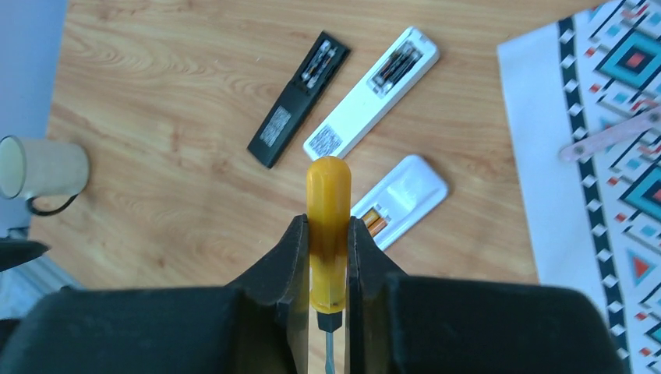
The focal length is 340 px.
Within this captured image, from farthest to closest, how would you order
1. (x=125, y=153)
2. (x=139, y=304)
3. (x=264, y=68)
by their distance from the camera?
(x=125, y=153), (x=264, y=68), (x=139, y=304)

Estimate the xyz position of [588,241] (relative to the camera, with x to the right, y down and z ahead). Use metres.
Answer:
(0.196, 0.042, 0.247)

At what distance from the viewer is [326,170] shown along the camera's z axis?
0.415ft

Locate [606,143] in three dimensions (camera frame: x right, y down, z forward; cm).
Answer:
(20.1, -3.0, 23.9)

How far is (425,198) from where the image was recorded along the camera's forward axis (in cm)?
28.5

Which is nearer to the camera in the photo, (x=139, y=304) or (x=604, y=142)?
(x=139, y=304)

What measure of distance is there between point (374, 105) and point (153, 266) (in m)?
0.379

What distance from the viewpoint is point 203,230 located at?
42.4 centimetres

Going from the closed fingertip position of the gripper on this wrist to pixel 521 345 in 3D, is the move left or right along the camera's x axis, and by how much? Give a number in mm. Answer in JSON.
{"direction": "right", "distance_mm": 24}

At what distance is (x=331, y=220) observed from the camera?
13.3 cm

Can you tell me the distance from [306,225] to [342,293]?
41 millimetres

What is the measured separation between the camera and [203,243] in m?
0.425

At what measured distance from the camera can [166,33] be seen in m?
0.451

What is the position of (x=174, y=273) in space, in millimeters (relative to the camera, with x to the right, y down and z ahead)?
(-206, 118, 448)

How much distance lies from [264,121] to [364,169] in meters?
0.122

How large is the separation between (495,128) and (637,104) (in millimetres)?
91

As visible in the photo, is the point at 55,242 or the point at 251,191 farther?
the point at 55,242

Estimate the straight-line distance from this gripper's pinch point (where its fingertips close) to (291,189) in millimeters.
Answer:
220

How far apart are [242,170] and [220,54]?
5.78 inches

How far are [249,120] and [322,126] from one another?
11.0 cm

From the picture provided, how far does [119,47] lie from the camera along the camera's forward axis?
0.496m

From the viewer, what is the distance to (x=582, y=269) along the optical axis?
248mm

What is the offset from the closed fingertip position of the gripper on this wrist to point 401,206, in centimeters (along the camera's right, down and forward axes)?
(7.1, 0.0, 14.3)

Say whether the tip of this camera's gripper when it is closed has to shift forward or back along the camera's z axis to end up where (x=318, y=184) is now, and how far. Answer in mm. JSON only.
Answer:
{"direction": "back", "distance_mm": 21}

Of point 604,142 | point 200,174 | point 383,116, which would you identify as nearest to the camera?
point 604,142

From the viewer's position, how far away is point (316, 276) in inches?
5.72

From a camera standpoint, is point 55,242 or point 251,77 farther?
point 55,242
